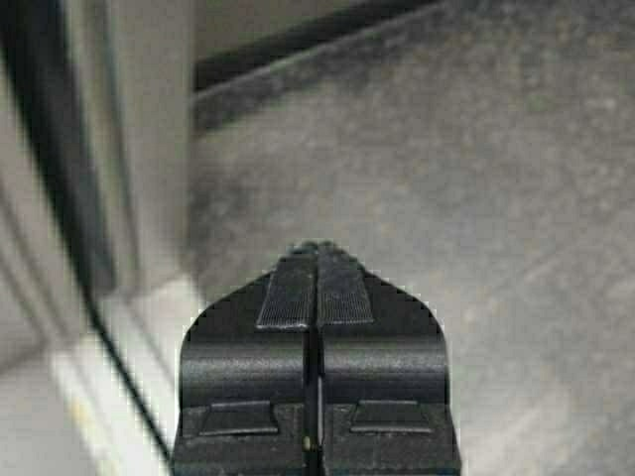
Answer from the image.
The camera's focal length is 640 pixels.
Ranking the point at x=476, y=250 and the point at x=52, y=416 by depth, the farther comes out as the point at x=476, y=250.
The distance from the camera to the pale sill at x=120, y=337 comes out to 82.4 cm.
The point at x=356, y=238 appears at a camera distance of 99.0 cm.
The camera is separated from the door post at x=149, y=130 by 62.7 cm.
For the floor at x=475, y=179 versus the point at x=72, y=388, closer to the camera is the point at x=72, y=388.
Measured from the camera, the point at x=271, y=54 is 111.6 cm away.
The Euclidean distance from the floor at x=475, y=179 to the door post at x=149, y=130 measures 62.6 cm.
